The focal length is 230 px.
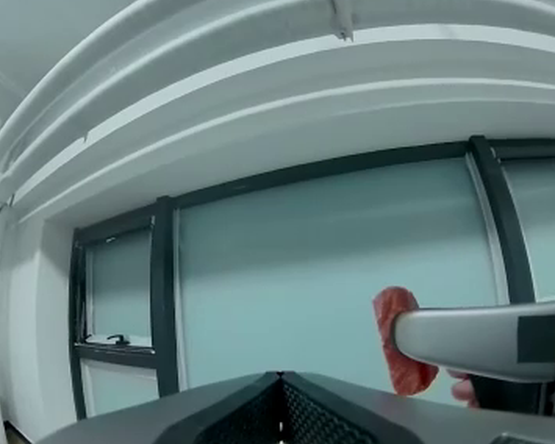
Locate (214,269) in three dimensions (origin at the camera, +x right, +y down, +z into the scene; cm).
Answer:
(-33.1, 24.6, 120.1)

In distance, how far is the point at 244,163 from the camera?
1141mm

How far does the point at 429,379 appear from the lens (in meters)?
0.093

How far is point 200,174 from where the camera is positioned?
1.188 meters

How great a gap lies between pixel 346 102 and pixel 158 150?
34.80 inches

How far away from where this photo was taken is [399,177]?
1090 mm

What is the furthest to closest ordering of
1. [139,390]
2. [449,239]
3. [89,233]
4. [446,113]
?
1. [89,233]
2. [139,390]
3. [449,239]
4. [446,113]

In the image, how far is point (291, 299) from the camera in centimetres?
104.0

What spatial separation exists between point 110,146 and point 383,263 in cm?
154.0

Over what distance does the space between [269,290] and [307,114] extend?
78.3cm

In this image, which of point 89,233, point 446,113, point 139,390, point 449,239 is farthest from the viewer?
point 89,233

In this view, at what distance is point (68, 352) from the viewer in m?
1.235

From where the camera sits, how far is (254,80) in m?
0.955

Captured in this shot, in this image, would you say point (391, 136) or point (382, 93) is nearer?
point (382, 93)

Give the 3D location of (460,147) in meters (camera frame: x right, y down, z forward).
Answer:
(0.898, -0.401, 1.003)

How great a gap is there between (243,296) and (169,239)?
0.541m

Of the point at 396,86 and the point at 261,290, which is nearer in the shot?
the point at 396,86

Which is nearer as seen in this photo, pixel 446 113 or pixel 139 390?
pixel 446 113

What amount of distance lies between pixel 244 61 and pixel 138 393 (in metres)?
1.853

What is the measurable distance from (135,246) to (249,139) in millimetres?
1072

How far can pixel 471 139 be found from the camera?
959 mm

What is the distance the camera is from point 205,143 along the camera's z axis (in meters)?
1.020

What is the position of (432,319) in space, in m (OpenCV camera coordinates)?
(0.073, 0.044, 0.092)
